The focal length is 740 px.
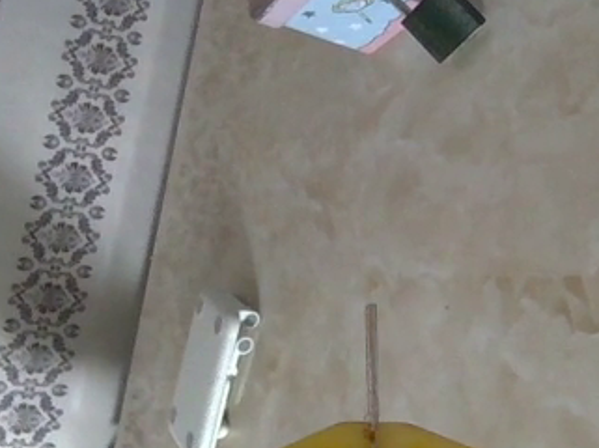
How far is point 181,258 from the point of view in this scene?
2.090ft

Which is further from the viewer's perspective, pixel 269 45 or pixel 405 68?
pixel 269 45

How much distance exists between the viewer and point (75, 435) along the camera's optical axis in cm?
76.4

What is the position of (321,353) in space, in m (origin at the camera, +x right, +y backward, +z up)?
(0.013, -0.417, -0.072)

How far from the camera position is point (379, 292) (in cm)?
37.7

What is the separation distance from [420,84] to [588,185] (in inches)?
5.05

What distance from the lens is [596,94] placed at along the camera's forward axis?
27.3cm

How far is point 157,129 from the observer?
0.768 metres

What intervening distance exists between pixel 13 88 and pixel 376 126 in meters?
0.432

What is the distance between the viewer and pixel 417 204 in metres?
0.362

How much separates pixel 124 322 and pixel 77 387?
0.076 m

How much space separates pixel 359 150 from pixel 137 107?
398mm

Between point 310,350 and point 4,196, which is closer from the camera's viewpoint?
point 310,350

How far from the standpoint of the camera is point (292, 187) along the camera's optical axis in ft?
1.581

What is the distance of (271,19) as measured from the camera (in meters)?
0.386

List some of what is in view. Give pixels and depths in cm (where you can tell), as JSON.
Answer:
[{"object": "key", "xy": [370, 364]}, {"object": "padlock", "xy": [439, 21], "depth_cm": 33.5}]

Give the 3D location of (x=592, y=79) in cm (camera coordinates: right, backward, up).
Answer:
(11.4, -27.5, 5.6)

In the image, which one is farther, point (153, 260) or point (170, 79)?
point (170, 79)
